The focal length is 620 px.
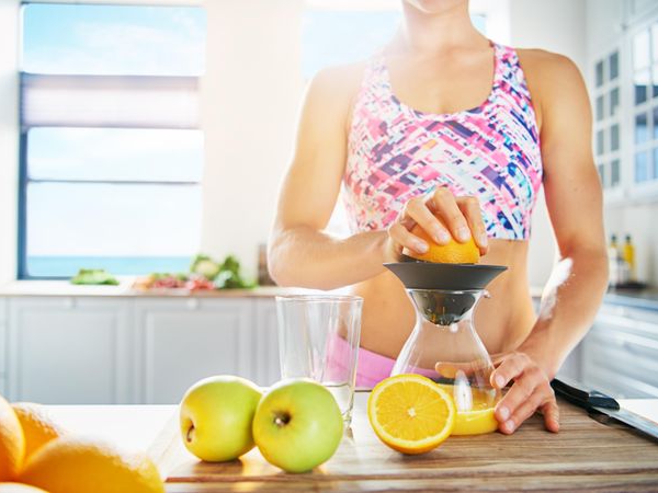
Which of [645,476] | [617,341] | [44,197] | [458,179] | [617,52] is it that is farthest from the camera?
[44,197]

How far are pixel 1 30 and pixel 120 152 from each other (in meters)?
20.8

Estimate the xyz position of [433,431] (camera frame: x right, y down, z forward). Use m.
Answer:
(0.11, 0.19, 0.62)

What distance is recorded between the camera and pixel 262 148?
3738 millimetres

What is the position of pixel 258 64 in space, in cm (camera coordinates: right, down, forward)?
(-43, -110, 373)

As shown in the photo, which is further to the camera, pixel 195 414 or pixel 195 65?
pixel 195 65

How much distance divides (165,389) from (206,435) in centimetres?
269

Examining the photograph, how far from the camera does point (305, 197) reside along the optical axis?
111 cm

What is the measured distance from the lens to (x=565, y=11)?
378 centimetres

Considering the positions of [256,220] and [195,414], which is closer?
[195,414]

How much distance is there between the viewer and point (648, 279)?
3.33 meters

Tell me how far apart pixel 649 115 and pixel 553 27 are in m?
1.17

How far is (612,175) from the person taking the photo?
3.33 meters

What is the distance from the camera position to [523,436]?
70 centimetres

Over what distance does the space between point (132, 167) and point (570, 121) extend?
2506cm

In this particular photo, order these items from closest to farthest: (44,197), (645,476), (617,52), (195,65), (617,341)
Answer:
1. (645,476)
2. (617,341)
3. (617,52)
4. (195,65)
5. (44,197)

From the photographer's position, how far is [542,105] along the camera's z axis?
3.66 ft

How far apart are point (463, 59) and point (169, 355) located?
2400mm

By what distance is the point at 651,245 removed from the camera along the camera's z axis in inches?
130

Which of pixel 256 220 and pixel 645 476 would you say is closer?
pixel 645 476

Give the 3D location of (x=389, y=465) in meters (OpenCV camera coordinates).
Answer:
(0.06, 0.21, 0.60)

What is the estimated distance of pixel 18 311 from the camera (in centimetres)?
311

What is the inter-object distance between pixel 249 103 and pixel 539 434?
3.29 metres
